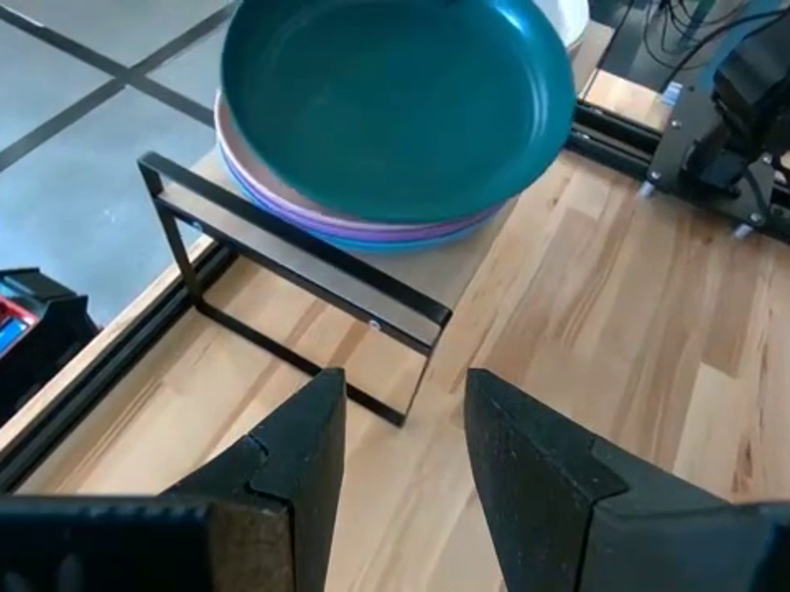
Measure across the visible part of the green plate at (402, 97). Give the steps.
True size ~ 19.4 cm
Opposite edges: (232, 111), (571, 111)
Size in the image = 571 - 232 = 339 px
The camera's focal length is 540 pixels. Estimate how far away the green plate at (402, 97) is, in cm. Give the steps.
Distance = focal length * true size / size in the image = 540 * 19.4 / 339 = 30.9 cm
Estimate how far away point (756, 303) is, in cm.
52.2
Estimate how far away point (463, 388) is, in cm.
44.4
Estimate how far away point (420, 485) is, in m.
0.397
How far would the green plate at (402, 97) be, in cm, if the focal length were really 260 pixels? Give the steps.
Distance = focal length * true size / size in the image = 260 * 19.4 / 339 = 14.9 cm
